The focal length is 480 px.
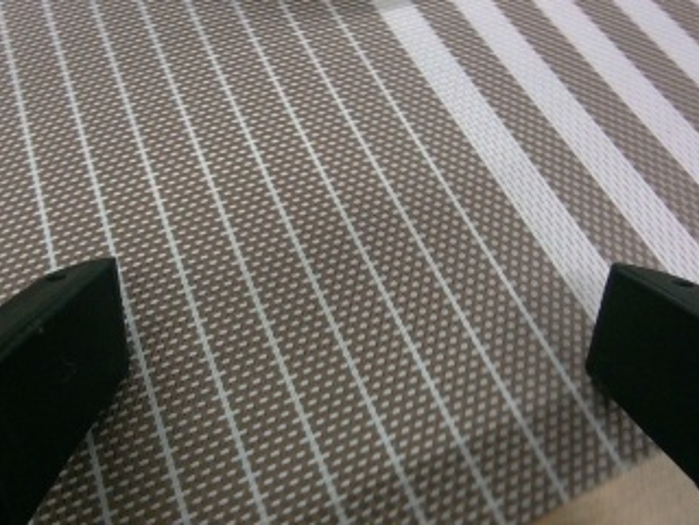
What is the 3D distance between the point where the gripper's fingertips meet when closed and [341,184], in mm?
27

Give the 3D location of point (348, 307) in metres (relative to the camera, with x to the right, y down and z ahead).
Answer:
(0.000, 0.009, 0.096)

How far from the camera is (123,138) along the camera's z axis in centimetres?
11.7

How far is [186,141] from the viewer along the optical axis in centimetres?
11.8

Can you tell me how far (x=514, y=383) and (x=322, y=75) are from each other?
0.301 ft

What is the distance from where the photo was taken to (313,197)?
113 millimetres

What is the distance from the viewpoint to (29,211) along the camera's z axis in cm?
9.9

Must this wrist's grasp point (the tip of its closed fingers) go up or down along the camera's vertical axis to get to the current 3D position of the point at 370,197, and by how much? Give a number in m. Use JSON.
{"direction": "up", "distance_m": 0.023}

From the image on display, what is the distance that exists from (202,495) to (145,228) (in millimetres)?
60

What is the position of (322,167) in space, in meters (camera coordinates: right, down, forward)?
(-0.007, -0.024, 0.117)

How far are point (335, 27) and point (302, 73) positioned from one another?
0.020 m

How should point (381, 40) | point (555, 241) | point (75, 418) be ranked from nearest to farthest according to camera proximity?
point (75, 418)
point (555, 241)
point (381, 40)

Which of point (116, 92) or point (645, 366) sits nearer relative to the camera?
point (645, 366)

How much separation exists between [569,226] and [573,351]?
3.5cm

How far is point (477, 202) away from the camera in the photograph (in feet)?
0.381

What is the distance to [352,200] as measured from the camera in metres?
0.114

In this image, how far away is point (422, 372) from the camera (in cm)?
9.8

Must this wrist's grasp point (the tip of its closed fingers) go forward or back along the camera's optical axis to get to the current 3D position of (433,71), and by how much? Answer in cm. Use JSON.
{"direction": "forward", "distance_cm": 2.0}

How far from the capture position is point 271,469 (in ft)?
0.259

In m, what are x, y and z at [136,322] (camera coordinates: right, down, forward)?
(-0.044, 0.012, 0.095)

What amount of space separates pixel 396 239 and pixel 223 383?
0.050 metres

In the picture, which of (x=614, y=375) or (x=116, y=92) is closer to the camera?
(x=614, y=375)

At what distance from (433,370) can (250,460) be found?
0.041 m

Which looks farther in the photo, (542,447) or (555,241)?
(555,241)

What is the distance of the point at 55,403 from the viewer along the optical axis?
0.064m

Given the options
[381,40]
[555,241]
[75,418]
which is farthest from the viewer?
[381,40]

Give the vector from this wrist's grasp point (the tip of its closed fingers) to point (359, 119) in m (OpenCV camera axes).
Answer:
(0.002, -0.045, 0.011)
